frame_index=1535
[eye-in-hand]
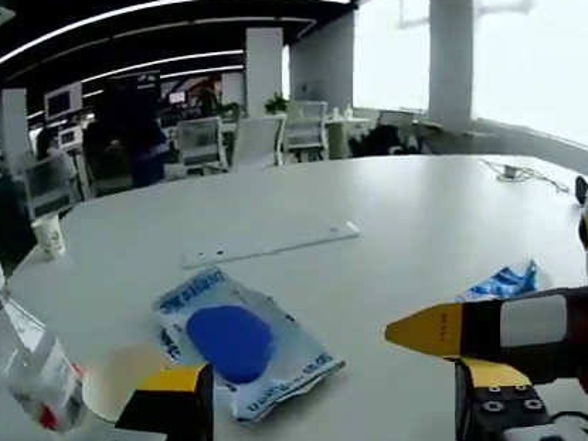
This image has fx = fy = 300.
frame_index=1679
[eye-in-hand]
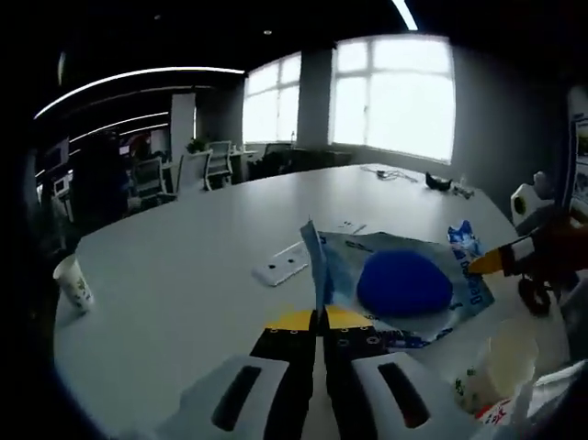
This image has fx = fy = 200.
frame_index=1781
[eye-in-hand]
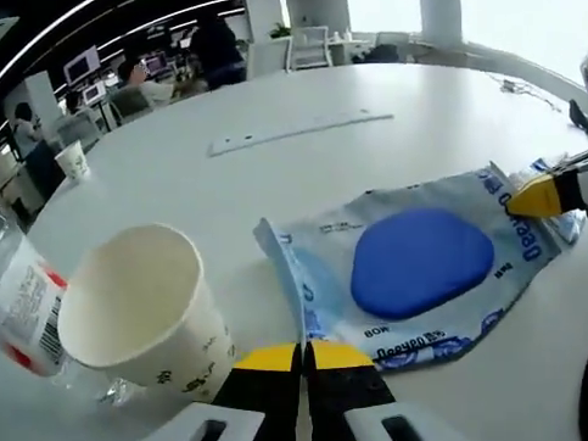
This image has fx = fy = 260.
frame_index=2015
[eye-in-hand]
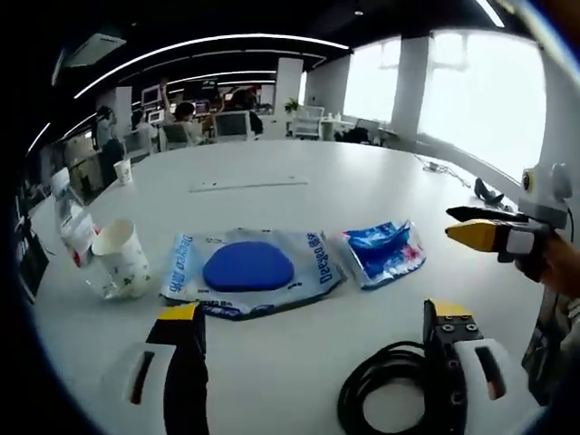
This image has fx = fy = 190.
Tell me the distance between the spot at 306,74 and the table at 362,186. 6.52m
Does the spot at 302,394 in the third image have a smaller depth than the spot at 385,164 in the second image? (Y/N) Y
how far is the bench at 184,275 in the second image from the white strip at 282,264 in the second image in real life 0.17m
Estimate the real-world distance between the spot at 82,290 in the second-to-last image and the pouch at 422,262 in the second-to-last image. 0.19m
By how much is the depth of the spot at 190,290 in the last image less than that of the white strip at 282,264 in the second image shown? 0.13m
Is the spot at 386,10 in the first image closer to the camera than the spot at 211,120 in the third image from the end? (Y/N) Y
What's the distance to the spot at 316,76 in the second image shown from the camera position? 2.41m
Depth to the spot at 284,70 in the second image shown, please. 2.74m
